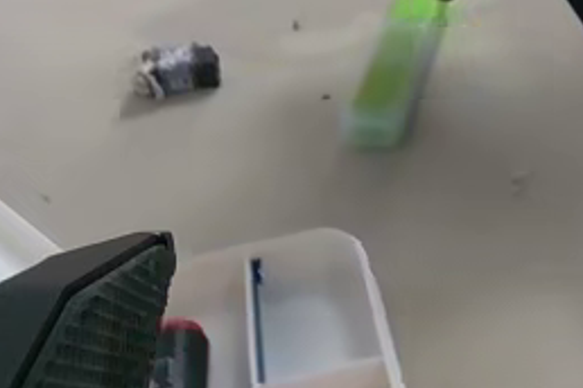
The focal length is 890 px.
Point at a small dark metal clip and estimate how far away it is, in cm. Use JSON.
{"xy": [179, 73], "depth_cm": 39.4}
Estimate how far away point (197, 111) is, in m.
0.39
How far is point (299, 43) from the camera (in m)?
0.42
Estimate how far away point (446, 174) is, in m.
0.34
